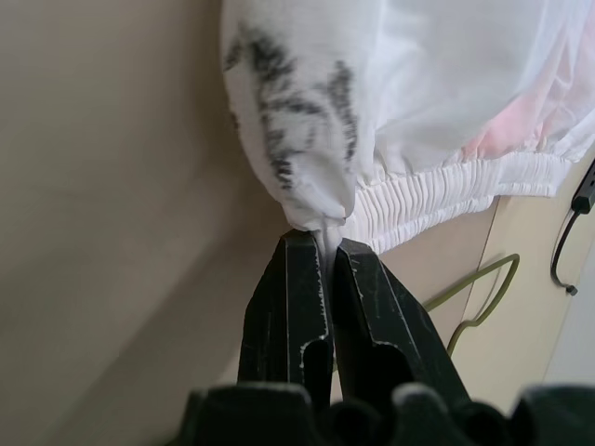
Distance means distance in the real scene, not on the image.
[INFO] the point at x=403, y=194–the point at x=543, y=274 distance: 32.9cm
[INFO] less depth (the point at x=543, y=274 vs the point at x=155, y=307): The point at x=155, y=307
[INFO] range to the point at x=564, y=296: 48.6cm
